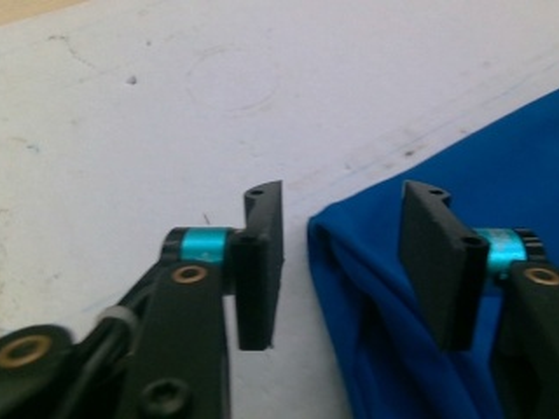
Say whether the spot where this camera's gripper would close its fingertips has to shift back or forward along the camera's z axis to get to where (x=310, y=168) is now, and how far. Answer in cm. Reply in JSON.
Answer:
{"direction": "forward", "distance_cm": 5.7}

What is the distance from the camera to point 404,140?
0.175m

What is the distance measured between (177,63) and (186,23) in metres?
0.038

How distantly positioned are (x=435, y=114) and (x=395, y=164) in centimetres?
4.0

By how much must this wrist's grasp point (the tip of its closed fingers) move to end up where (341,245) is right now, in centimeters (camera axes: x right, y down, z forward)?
(0.3, 0.5, 1.6)

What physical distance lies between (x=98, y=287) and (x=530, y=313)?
0.140 meters

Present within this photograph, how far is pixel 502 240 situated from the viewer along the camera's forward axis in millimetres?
79

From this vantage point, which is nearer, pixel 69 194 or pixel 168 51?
pixel 69 194

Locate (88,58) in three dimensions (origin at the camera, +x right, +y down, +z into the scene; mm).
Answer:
(-108, -86, 223)

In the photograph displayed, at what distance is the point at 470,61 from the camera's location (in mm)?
202

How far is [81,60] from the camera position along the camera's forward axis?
0.731ft

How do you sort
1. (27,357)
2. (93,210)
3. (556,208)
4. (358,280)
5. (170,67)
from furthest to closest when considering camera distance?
(170,67)
(93,210)
(556,208)
(358,280)
(27,357)

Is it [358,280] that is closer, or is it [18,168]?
[358,280]

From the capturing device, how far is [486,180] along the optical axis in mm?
150

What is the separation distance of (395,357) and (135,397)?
7.7 cm

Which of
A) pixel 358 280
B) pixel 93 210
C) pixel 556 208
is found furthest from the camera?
pixel 93 210

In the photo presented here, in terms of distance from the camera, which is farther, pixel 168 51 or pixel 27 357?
pixel 168 51

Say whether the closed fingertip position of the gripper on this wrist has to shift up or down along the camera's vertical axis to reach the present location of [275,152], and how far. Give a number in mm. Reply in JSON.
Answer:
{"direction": "up", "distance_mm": 34}

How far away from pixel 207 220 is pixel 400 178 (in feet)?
0.275

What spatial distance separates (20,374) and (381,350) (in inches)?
3.33

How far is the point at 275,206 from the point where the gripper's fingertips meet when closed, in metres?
0.029

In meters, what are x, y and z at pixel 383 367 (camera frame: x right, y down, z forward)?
(0.029, 0.044, 0.102)

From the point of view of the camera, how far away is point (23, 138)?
0.629 feet

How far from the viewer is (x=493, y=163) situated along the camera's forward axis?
0.509ft

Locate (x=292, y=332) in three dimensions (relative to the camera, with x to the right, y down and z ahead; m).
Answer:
(0.005, 0.043, 0.132)

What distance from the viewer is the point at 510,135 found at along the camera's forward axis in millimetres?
162

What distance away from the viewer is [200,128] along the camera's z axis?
18.8cm
